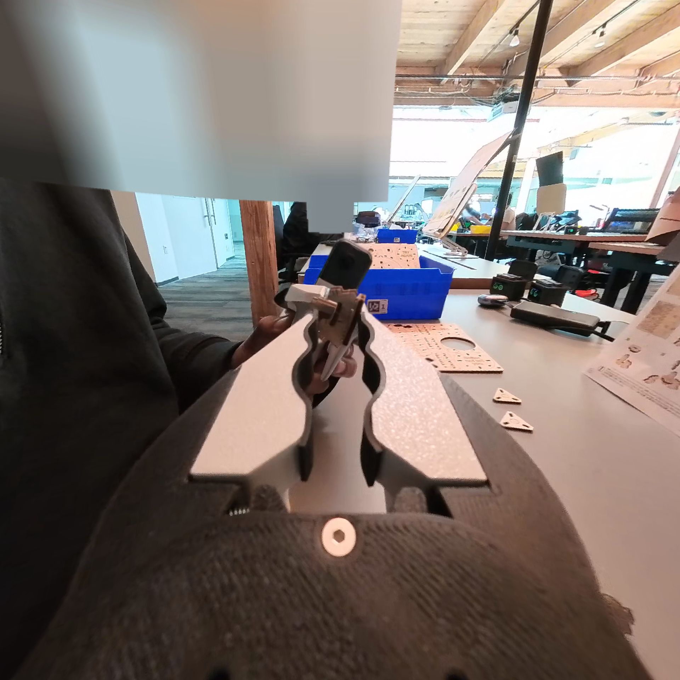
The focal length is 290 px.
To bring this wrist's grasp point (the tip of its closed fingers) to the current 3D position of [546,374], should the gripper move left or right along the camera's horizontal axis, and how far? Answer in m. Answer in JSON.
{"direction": "right", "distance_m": 0.273}

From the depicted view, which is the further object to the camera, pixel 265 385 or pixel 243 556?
pixel 265 385

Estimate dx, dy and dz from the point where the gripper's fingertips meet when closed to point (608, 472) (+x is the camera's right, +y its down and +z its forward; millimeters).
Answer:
(218, 122, 79)

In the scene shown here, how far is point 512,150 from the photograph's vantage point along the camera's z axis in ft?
4.64

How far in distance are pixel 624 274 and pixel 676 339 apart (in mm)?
2560

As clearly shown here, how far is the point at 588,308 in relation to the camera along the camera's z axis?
0.65 meters

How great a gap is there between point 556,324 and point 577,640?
60.0 centimetres

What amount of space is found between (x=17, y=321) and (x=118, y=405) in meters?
0.08

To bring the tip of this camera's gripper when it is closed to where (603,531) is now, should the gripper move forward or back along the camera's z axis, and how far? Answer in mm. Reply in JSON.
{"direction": "forward", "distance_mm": 35}

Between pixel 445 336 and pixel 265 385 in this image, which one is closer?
pixel 265 385

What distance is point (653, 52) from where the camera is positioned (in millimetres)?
4319

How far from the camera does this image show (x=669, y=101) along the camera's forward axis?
4.65 m

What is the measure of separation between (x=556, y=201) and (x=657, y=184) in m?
4.11

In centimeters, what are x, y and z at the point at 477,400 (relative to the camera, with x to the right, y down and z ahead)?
(15.6, 6.8, 32.4)

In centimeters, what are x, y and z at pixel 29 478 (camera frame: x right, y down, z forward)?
(-18.1, 8.1, 16.6)

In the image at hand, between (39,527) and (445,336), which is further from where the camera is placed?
(445,336)

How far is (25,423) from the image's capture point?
0.578 feet

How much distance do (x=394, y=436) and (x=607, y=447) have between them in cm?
30.2

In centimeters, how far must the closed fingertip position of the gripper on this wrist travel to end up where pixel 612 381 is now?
38.2

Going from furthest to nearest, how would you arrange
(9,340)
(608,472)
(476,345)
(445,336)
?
(445,336) > (476,345) > (608,472) > (9,340)

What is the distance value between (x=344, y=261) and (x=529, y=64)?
5.741ft

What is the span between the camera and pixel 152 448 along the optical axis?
0.226 ft

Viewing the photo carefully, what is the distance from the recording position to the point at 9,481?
159 mm

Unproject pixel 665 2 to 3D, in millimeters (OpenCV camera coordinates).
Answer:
(4044, -4189, 3543)

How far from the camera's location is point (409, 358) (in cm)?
10.0

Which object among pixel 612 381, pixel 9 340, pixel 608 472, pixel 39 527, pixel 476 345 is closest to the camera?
pixel 39 527

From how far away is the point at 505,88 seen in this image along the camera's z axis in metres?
4.97
